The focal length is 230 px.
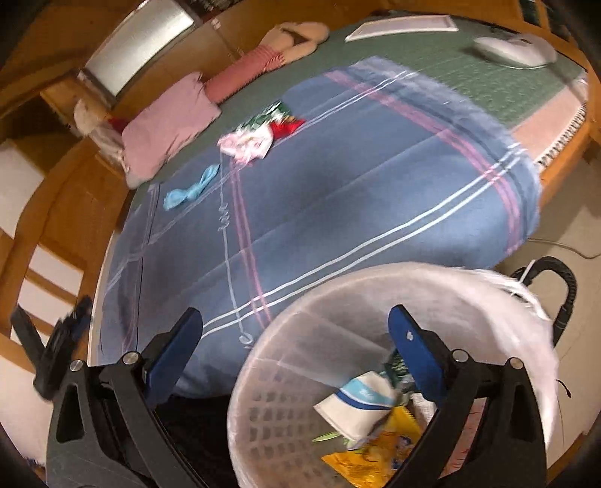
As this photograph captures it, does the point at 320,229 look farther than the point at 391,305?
Yes

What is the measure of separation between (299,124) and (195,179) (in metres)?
0.313

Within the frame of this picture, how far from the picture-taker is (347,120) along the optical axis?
1.193 ft

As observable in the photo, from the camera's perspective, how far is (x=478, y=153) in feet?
0.697

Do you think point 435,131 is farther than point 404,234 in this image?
Yes

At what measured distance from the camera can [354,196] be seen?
27.6 cm

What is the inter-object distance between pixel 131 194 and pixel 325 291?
1218mm

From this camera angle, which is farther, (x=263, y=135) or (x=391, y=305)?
(x=263, y=135)

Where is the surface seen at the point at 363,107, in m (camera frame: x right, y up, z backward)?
(0.120, 0.251, -0.362)

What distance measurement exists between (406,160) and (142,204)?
2.734 ft

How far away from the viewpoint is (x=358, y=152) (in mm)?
310

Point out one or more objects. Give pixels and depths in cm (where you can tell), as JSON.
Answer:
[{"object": "striped doll", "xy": [278, 49], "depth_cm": 78.4}, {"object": "black hose", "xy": [566, 275]}, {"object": "pink-and-white crumpled wrapper", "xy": [247, 144], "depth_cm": 41.2}, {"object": "flat white board", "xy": [402, 26]}, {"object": "yellow snack bag", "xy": [375, 451]}, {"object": "clear bag", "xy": [300, 338]}]

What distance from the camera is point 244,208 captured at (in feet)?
1.226

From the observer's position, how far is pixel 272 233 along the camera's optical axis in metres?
0.311

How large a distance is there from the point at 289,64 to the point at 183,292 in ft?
3.236

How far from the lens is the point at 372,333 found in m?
0.230

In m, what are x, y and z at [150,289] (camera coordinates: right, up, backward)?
(-0.316, -0.098, -0.416)

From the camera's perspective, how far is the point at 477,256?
203 mm
